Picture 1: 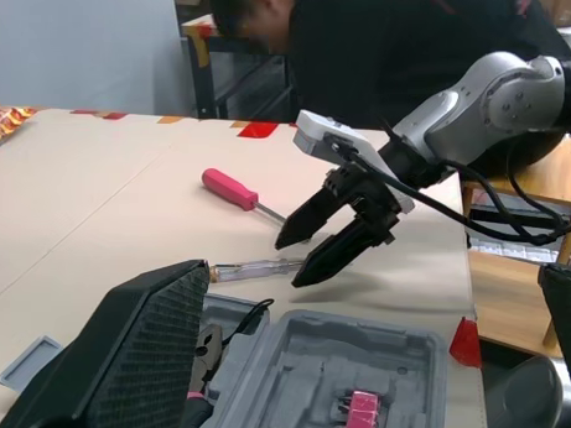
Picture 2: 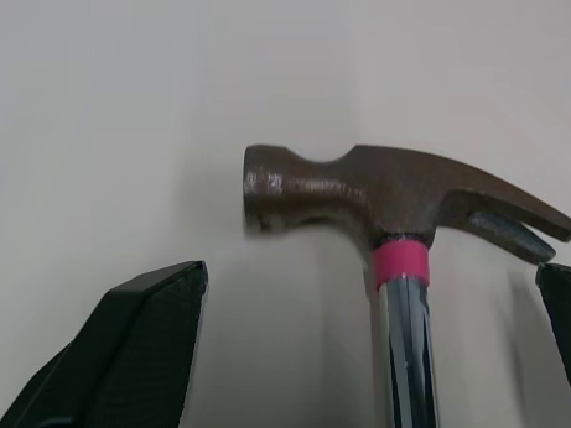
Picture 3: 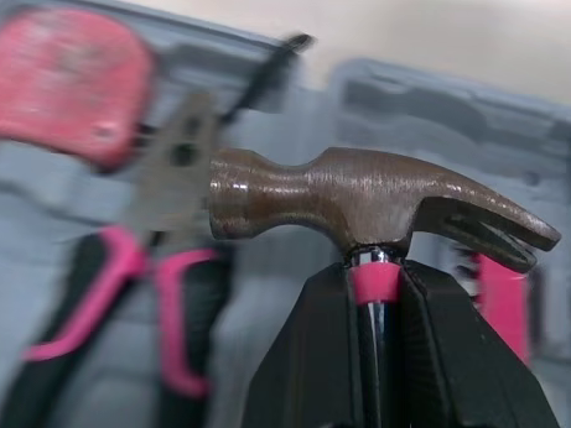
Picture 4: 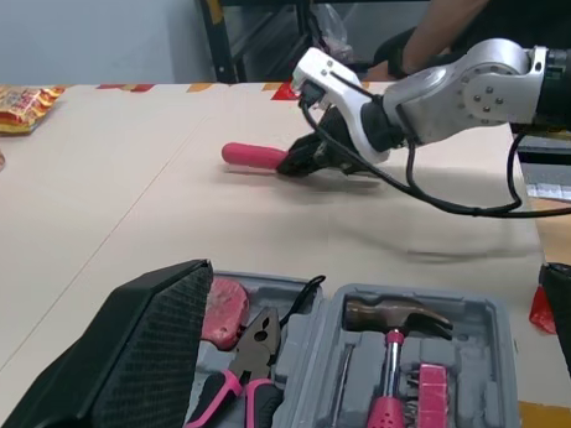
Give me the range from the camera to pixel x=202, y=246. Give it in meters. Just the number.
0.445
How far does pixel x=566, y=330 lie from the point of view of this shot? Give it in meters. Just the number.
0.087
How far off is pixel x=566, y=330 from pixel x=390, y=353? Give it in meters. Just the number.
0.238
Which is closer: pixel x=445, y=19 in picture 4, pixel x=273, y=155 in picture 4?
pixel x=273, y=155 in picture 4
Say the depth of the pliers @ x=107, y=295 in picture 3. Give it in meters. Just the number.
0.154
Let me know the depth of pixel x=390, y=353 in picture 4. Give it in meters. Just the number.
0.313
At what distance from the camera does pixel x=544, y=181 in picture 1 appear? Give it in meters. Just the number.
0.983
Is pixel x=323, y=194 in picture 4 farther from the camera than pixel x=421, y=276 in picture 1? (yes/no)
Yes.
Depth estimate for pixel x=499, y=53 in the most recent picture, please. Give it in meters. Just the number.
0.341
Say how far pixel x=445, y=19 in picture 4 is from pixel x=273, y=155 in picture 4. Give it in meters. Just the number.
0.520
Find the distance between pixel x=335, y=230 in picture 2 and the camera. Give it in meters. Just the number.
0.113
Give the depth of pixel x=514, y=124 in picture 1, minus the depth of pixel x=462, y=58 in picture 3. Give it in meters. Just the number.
0.123
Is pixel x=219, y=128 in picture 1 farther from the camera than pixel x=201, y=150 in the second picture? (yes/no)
Yes.
